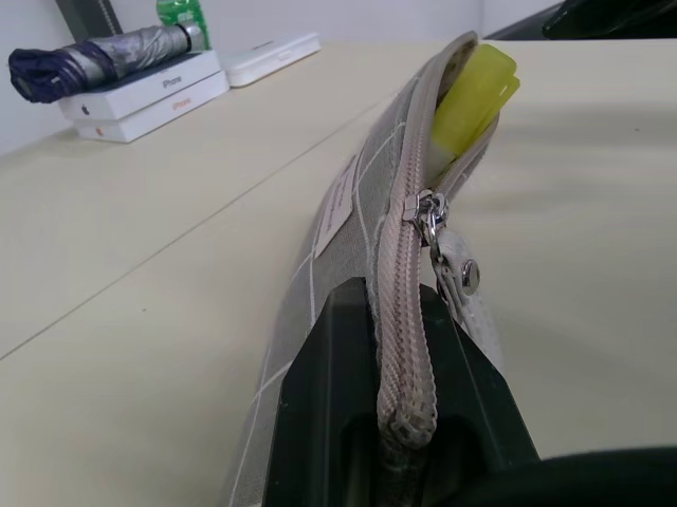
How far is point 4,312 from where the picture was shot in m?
0.252

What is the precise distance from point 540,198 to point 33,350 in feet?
0.990

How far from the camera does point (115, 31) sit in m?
0.760

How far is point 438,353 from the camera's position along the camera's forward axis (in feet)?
0.211

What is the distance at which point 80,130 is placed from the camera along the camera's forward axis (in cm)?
48.8

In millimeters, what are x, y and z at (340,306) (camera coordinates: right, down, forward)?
(0, 9, 76)

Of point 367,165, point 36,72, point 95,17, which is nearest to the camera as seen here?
point 367,165

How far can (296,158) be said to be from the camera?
35.6cm

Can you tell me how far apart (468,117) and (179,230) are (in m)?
0.227

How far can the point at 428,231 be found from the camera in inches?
3.12

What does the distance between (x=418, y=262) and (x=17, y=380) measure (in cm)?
22.6

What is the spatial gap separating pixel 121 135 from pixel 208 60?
0.514 feet

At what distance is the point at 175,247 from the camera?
0.912 feet

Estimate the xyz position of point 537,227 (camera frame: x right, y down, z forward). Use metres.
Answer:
(0.112, -0.016, 0.231)

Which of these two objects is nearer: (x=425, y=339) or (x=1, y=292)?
(x=425, y=339)

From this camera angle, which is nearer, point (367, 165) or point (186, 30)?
point (367, 165)

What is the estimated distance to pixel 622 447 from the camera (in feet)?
0.437

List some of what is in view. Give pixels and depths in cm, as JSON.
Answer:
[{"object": "highlighter", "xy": [474, 98], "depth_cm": 12.6}]
